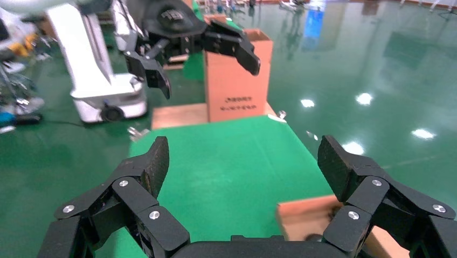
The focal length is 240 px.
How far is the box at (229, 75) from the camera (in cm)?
153.8
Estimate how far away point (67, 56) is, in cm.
169.0
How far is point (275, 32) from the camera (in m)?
4.28
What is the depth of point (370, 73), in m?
2.87
